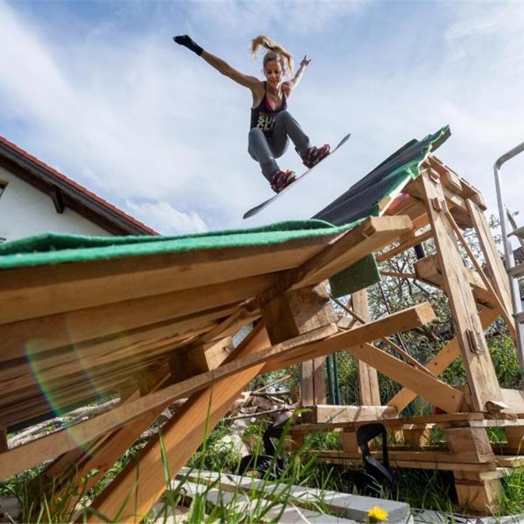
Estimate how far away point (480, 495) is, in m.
2.455
